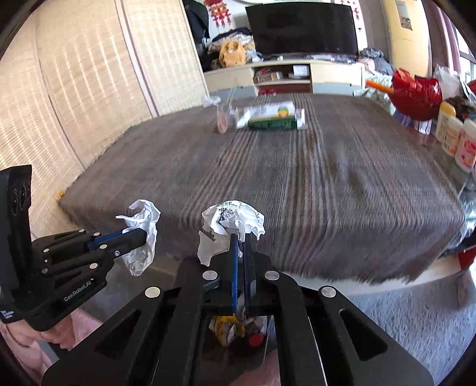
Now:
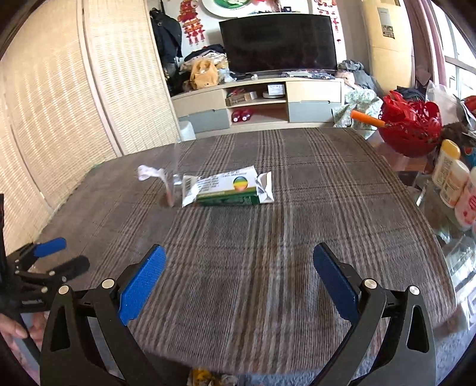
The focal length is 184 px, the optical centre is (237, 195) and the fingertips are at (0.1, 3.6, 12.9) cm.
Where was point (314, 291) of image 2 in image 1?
[345, 173]
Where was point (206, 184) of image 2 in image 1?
[257, 112]
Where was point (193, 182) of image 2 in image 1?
[245, 110]
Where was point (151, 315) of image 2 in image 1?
[211, 195]
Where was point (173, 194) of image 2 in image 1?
[226, 123]
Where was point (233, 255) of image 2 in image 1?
[280, 153]
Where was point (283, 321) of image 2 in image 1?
[325, 188]
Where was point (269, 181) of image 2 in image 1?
[303, 115]
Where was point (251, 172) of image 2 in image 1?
[290, 106]
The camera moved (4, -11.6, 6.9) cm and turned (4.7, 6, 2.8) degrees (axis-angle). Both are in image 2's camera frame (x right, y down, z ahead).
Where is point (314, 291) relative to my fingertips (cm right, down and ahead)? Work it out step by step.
Match in image 1: (345, 173)
Lens distortion: too large to triangulate
Depth by eye ≈ 15.6 cm
Right of the camera ≈ 7.8 cm
Down from the camera ≈ 9.8 cm
From the fingertips = (right, down, depth) − fingertips = (7.8, 9.8, 15.6) − (0.1, 3.6, 12.9) = (7.7, 6.2, 2.7) cm
Between the fingers? no
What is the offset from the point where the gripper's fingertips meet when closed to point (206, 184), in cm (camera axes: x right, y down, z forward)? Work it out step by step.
Match in image 1: (257, 112)
Lens distortion: too large to triangulate
Depth by eye ≈ 26.6 cm
Right of the camera = (x − centre x) × depth ÷ focal length = (206 − 237) × 26.6 ÷ 184 = -4.5 cm
Down from the camera = (y − centre y) × depth ÷ focal length = (184 − 195) × 26.6 ÷ 184 = -1.6 cm
From the fingertips = (right, down, depth) − fingertips = (-4.5, -1.6, 26.6) − (0.1, 3.6, 12.9) = (-4.6, -5.2, 13.7) cm
Between the fingers? no
